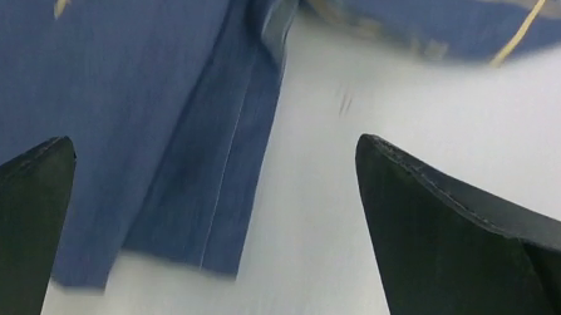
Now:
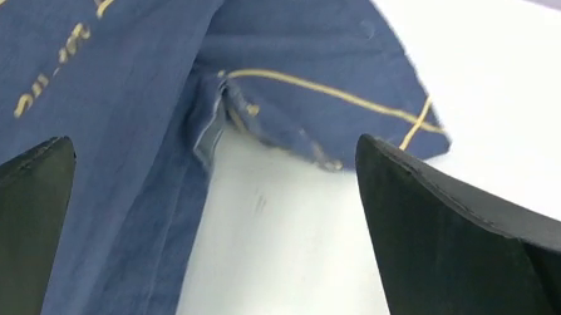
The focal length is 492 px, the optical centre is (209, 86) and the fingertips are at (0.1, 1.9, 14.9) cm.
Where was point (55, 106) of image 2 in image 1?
[97, 1]
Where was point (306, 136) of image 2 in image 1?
[397, 21]
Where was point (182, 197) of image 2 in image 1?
[250, 96]
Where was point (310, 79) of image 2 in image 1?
out of view
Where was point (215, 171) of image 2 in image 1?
[287, 63]
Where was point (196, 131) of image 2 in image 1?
[261, 18]
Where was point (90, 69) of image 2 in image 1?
out of view
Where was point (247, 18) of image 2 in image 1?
out of view
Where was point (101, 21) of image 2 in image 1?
out of view
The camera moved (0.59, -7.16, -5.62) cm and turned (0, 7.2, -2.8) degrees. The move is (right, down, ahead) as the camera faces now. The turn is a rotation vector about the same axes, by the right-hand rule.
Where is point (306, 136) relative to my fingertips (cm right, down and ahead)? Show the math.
Match in image 1: (397, 21)
Lens distortion: small
With the camera's turn undone = (397, 21) rotated by (0, -7.2, 2.8) degrees = (332, 31)
Shift in y = 31 − 136 = -105 px
Pixels from centre = 31 − 86 = -55 px
Depth = (focal length × move down − pixels from centre × move ahead) ÷ shift = (492 × (-7.16) − (-55) × (-5.62)) ÷ (-105) = (-3522.72 − 309.1) ÷ (-105) = -3831.82 ÷ (-105) = 36.5 cm
Right of the camera = (x − centre x) × depth ÷ focal length = (306 − 209) × 36.5 ÷ 492 = 7.2 cm
Down from the camera = (y − centre y) × depth ÷ focal length = (136 − 86) × 36.5 ÷ 492 = 3.7 cm
From the fingertips = (right, down, depth) − fingertips = (7.2, 3.7, 36.5) − (0.1, 1.9, 14.9) = (7.1, 1.8, 21.6) cm
Is that point where the fingertips would close? no
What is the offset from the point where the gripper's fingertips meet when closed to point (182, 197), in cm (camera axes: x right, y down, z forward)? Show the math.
Match in image 1: (250, 96)
Lens distortion: small
With the camera's turn undone = (250, 96) rotated by (0, -7.2, 2.8) degrees = (188, 96)
Shift in y = 96 − 197 = -101 px
Pixels from centre = 96 − 86 = 10 px
Depth = (focal length × move down − pixels from centre × move ahead) ÷ shift = (492 × (-7.16) − 10 × (-5.62)) ÷ (-101) = (-3522.72 − (-56.2)) ÷ (-101) = -3466.52 ÷ (-101) = 34.3 cm
Right of the camera = (x − centre x) × depth ÷ focal length = (182 − 209) × 34.3 ÷ 492 = -1.9 cm
Down from the camera = (y − centre y) × depth ÷ focal length = (197 − 86) × 34.3 ÷ 492 = 7.7 cm
From the fingertips = (right, down, depth) − fingertips = (-1.9, 7.7, 34.3) − (0.1, 1.9, 14.9) = (-2.0, 5.8, 19.4) cm
Is that point where the fingertips would close? no
